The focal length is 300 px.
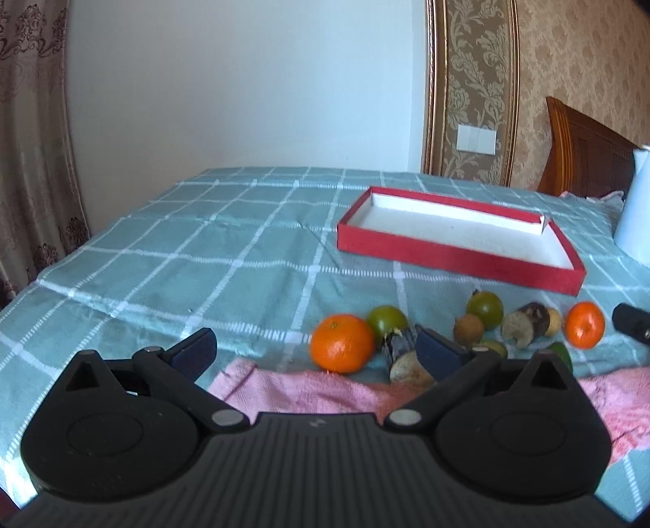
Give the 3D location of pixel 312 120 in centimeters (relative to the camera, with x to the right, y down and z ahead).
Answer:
(-1.5, -43.2, 89.3)

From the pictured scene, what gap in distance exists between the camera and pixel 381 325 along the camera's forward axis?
0.682ft

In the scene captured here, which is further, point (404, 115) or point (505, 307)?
point (404, 115)

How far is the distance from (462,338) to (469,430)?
0.186 metres

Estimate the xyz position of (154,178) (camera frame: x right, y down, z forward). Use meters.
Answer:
(-0.552, -0.269, 0.902)

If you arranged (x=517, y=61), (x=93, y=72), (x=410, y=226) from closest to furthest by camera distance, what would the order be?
(x=410, y=226), (x=93, y=72), (x=517, y=61)

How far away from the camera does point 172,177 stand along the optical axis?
2.992ft

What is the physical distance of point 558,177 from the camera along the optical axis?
91.3 centimetres

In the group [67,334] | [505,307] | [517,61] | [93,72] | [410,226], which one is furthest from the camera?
[517,61]

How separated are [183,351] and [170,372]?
0.026 meters

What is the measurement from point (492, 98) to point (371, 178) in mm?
640

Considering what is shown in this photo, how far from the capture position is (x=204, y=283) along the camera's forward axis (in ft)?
0.984

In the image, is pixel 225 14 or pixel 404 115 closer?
pixel 225 14

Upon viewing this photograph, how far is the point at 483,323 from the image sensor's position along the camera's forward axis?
0.224 metres

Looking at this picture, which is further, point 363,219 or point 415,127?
point 415,127

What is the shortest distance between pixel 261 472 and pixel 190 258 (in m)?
0.337

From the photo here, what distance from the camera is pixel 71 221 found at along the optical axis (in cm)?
83.4

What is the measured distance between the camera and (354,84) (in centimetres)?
84.9

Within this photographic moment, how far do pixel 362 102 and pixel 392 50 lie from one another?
8.58 inches

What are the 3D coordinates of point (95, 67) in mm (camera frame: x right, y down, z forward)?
(-758, -649, 669)

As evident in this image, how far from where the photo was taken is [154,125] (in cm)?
82.0

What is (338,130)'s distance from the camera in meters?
0.917

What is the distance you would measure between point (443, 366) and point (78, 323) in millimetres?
309
